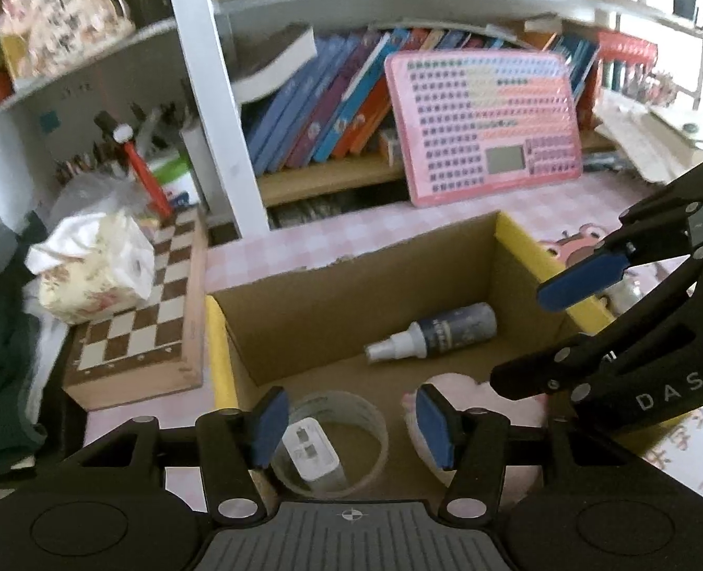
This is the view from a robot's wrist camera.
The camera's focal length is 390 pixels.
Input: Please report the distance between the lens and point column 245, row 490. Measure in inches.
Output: Roughly 2.5 in.
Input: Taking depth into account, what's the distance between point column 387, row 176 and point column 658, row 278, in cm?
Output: Roughly 39.5 cm.
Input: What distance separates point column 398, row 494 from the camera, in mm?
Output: Roughly 250 mm.
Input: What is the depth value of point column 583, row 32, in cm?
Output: Roughly 55.6 cm.
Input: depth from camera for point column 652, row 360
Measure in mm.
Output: Roughly 79 mm.
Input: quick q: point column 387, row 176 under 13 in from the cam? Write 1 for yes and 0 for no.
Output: 0
